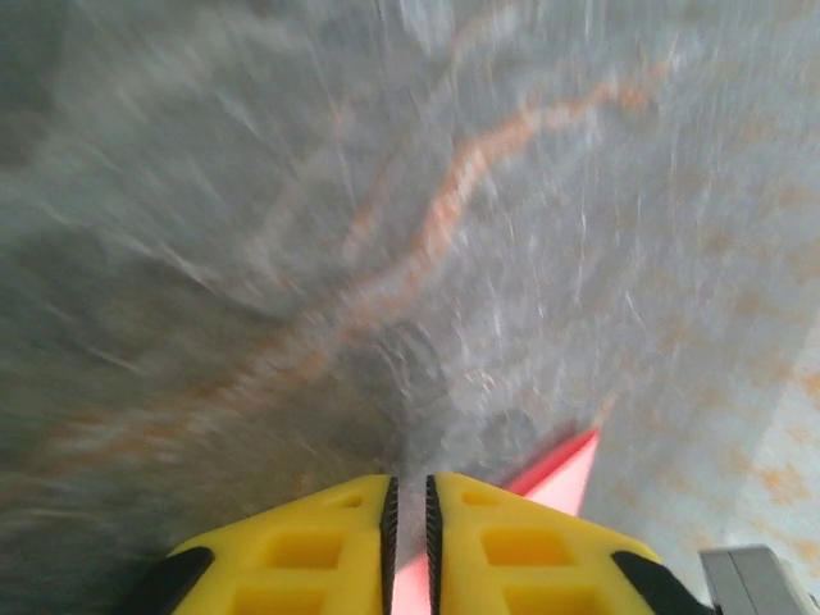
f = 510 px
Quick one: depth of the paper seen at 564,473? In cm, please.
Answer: 14.9cm
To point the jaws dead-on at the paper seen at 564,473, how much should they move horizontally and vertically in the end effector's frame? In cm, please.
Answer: Right 4.6cm, then down 3.7cm
